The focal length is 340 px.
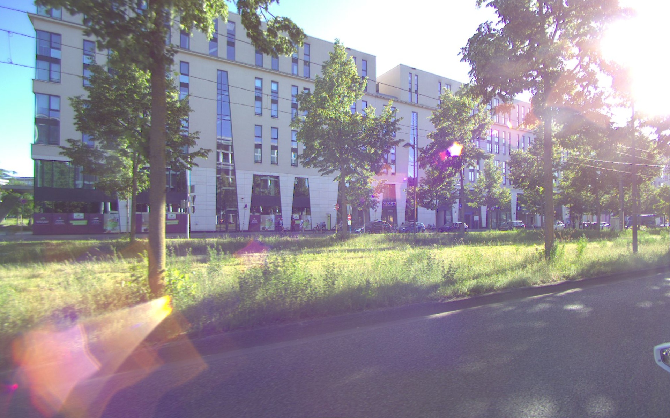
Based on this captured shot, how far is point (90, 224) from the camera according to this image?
1333 inches

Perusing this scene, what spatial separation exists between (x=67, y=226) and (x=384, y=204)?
38696mm

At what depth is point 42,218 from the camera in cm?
3195

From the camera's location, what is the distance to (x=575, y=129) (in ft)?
36.9

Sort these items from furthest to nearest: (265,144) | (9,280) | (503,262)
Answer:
1. (265,144)
2. (503,262)
3. (9,280)

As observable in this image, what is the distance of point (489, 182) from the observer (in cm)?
4379

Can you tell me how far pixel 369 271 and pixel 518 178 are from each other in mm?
27459

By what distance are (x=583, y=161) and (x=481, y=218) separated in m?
30.9

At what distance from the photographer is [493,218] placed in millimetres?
66739

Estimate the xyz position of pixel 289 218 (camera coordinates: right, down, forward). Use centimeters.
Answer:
(-622, 93, 4452)

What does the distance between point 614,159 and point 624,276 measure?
100 feet

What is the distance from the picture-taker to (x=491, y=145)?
66177mm

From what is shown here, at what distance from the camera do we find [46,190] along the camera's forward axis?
3216 centimetres

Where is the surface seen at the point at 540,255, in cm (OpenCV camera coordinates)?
(535, 113, 904)

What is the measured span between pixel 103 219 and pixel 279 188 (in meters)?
19.0

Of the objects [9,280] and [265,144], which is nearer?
[9,280]

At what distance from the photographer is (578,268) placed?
8232mm

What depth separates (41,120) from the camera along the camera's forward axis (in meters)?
32.0

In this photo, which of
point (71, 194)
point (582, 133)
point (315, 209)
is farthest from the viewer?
point (315, 209)

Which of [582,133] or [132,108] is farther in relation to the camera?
[582,133]

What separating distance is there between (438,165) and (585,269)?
17939 millimetres

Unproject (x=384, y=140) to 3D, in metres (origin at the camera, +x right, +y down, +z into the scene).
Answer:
(2.70, -3.93, 19.80)

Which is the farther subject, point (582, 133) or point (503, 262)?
point (582, 133)
